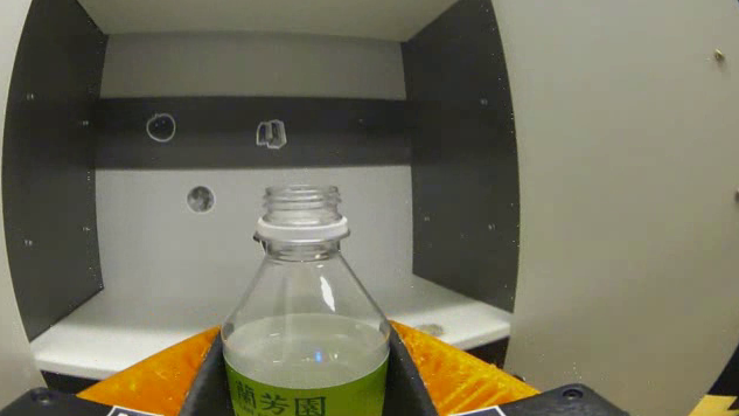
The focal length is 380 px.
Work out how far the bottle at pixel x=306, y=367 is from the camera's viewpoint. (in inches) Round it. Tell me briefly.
The bottle at pixel x=306, y=367 sits about 4 inches away.

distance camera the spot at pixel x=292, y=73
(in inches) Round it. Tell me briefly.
Depth: 20 inches.

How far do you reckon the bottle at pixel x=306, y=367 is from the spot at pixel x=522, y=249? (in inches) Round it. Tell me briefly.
Roughly 12 inches in a straight line.

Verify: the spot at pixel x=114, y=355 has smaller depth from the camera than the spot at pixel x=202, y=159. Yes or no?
Yes

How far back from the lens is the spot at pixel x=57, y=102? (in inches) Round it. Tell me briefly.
Maybe 11 inches.

